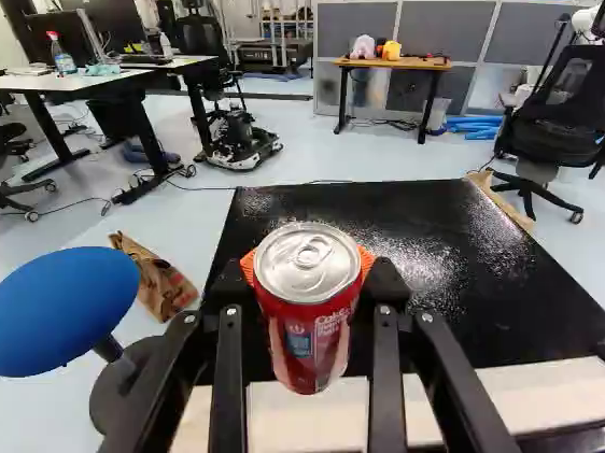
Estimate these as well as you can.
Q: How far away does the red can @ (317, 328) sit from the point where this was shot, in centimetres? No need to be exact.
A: 13
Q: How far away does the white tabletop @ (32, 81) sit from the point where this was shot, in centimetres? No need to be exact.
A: 152
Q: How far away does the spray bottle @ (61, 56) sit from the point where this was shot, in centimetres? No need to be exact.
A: 150
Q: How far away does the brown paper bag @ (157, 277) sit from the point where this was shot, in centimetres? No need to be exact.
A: 98
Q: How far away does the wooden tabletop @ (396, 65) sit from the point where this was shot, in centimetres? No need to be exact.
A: 227
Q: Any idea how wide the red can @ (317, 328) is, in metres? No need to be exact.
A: 0.05
